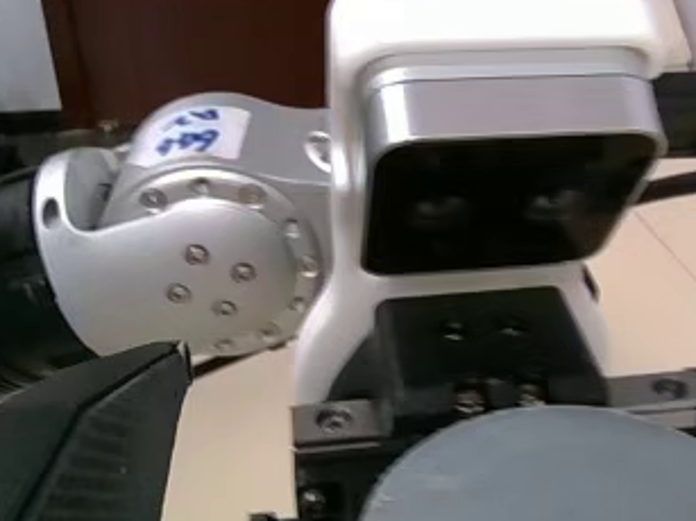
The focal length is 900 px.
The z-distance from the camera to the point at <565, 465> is 9.0 centimeters.
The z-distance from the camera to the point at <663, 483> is 8.7 centimeters.
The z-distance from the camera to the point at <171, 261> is 20.4 centimeters.
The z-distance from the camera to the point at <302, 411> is 14.2 centimeters.
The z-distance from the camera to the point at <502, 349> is 14.3 centimeters.
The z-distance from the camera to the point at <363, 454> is 13.5 centimeters.
